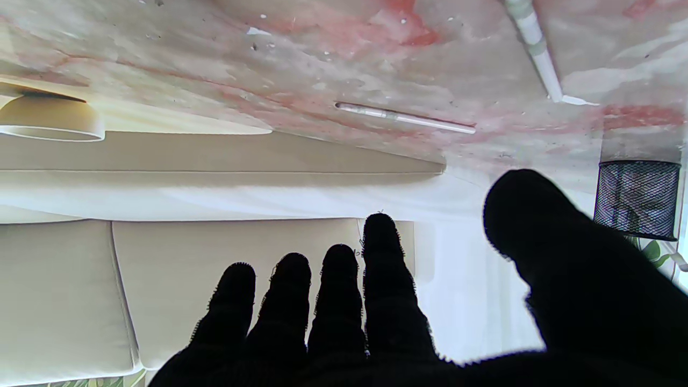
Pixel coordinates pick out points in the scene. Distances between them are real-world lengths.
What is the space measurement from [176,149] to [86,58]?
0.599 feet

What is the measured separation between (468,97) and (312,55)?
138 millimetres

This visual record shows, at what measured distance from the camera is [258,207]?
482 millimetres

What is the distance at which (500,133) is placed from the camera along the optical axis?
343 millimetres

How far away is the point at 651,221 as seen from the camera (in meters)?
0.370

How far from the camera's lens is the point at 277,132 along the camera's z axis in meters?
0.512

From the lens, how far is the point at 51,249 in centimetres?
38.3

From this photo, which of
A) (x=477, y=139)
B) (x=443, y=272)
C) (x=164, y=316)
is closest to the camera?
(x=477, y=139)

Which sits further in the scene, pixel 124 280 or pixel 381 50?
pixel 124 280

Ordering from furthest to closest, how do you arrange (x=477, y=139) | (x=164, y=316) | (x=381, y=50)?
1. (x=164, y=316)
2. (x=477, y=139)
3. (x=381, y=50)

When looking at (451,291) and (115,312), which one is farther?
(451,291)

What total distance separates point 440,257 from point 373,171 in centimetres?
23.7

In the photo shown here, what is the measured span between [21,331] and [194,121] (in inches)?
13.80

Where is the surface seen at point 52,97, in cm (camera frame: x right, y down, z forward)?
(-41.1, -13.9, 42.1)

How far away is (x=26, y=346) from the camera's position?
14.15 inches

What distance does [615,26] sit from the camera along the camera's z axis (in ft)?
0.456

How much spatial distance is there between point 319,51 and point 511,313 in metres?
0.761

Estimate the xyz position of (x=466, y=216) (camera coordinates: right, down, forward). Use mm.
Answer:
(297, 55, 655)

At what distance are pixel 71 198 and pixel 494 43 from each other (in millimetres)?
517

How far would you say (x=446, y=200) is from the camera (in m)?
0.631

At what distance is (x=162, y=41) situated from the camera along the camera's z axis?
0.744 feet

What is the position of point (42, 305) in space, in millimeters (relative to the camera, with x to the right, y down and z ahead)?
(-376, 146, 371)
